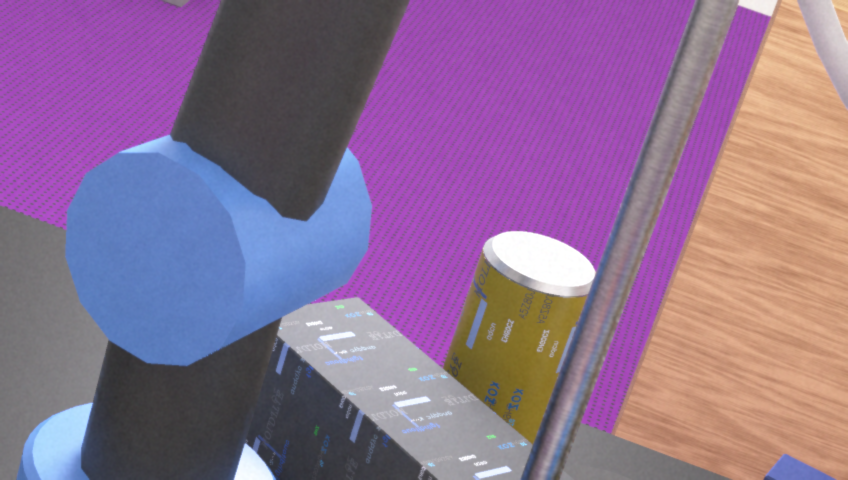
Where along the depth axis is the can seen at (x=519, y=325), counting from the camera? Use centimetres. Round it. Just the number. 110
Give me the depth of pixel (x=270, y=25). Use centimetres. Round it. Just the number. 85
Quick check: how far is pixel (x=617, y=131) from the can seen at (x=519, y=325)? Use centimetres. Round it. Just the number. 325
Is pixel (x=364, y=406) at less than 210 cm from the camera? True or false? true
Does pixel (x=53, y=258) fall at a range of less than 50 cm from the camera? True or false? false
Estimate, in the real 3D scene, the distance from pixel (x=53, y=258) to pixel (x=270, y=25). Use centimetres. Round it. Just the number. 41
